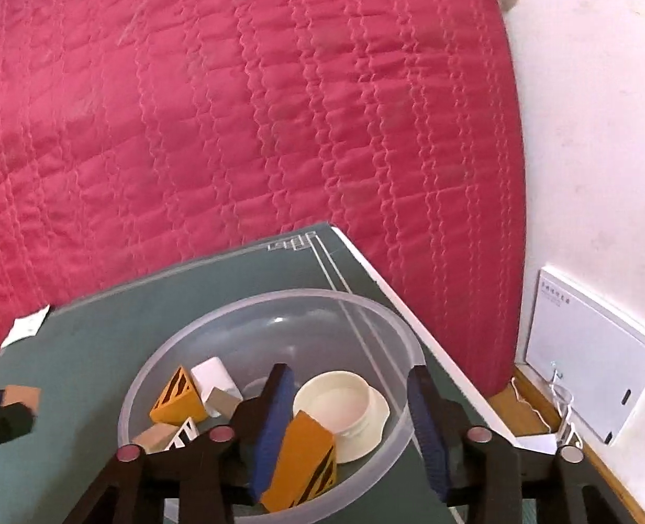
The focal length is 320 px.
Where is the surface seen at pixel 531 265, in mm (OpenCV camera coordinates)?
(554, -1, 733)

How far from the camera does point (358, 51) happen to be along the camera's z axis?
508 millimetres

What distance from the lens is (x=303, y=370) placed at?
25.2 cm

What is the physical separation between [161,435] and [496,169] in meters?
0.753

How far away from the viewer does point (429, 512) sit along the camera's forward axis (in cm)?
12.5

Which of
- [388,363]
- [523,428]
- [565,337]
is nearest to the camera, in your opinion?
[388,363]

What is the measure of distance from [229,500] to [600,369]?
32.28 inches

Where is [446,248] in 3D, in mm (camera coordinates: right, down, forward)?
(268, -32, 667)

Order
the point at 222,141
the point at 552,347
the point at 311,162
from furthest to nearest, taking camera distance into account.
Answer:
1. the point at 552,347
2. the point at 311,162
3. the point at 222,141

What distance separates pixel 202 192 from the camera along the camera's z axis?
550 mm

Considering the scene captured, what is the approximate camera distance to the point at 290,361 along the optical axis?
0.263 meters

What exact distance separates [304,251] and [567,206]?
59.0 cm

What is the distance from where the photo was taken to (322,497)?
116 mm

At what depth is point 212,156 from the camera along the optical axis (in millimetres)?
531

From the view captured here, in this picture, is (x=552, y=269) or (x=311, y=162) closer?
(x=311, y=162)

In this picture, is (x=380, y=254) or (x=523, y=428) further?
(x=523, y=428)

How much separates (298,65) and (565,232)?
0.672 meters

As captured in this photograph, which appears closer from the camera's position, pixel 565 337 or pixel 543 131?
pixel 543 131

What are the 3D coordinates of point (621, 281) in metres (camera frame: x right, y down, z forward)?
(0.612, 0.024, 0.451)

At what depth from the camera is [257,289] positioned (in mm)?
404

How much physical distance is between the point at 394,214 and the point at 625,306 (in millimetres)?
548

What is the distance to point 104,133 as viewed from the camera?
18.36 inches

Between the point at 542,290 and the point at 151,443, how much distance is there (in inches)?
34.50
